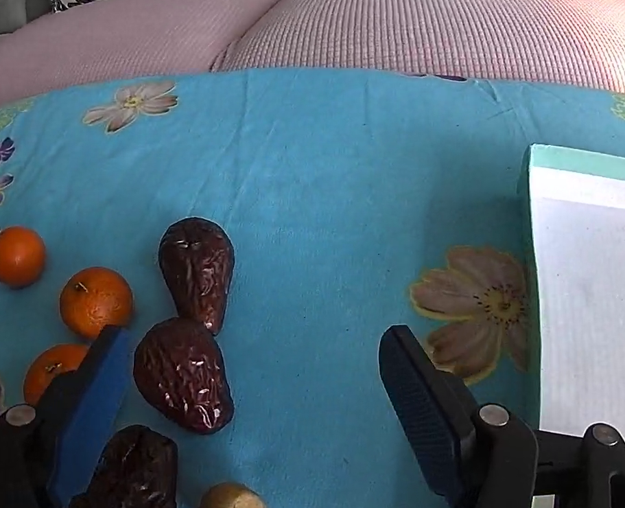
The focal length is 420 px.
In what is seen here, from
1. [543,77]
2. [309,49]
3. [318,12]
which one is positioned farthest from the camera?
[318,12]

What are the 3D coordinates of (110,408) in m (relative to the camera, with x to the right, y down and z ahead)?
(-0.047, 0.039, 0.089)

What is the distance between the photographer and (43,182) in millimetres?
257

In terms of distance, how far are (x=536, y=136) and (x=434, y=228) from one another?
0.113 metres

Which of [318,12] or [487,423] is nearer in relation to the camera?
[487,423]

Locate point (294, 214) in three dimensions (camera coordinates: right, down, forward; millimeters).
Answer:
(-9, -21, 219)

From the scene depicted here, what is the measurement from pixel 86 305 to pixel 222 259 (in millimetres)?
65

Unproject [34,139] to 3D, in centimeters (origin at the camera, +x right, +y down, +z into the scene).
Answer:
(-24.3, -9.9, 30.2)

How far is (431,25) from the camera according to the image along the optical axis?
1.224ft

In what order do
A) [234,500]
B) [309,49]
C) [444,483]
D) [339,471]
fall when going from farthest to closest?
[309,49], [339,471], [234,500], [444,483]

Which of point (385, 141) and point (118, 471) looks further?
point (385, 141)

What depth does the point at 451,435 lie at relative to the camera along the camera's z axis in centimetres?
7.3

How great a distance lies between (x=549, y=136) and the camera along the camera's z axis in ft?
0.786

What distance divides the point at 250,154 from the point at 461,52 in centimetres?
23.5

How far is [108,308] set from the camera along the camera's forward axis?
0.169 meters

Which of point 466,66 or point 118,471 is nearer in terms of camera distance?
point 118,471

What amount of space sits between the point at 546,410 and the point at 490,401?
2.4 centimetres

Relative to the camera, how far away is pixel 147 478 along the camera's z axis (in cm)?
11.5

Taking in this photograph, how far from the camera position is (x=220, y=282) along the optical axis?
17.7cm

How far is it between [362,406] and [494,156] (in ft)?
0.552

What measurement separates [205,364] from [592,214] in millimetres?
206

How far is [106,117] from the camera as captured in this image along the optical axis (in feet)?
1.015

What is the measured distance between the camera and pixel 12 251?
18.6 centimetres
